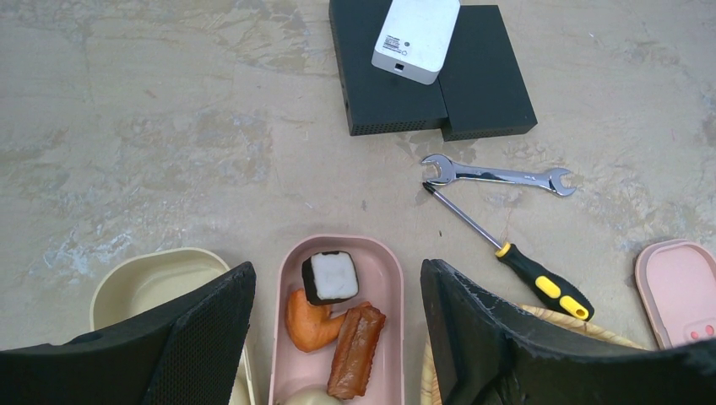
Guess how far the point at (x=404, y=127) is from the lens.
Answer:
About 375 millimetres from the camera.
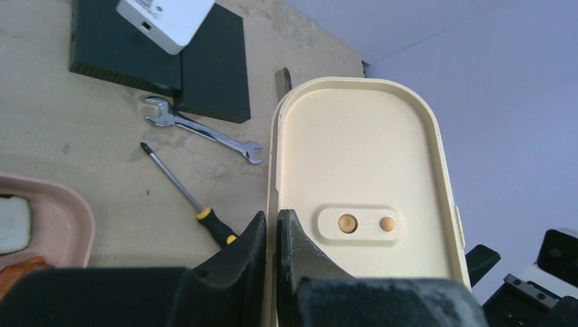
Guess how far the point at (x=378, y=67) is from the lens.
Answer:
About 819 millimetres from the camera.
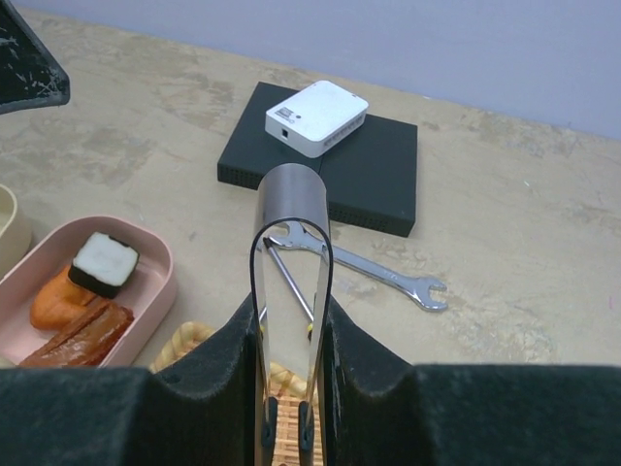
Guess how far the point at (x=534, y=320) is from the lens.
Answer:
About 380 millimetres from the camera.
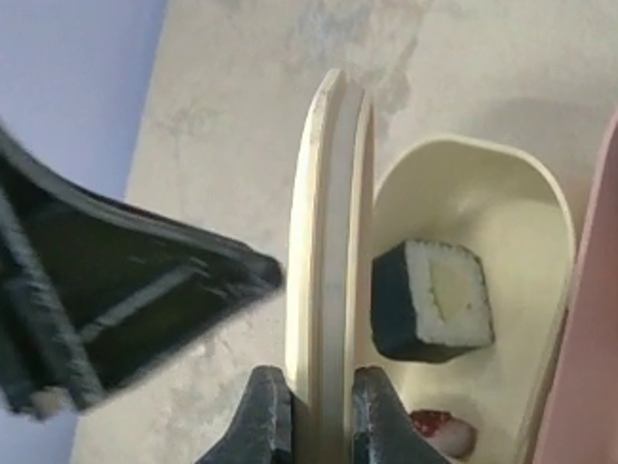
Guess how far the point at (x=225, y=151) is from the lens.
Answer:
About 516 millimetres from the camera.
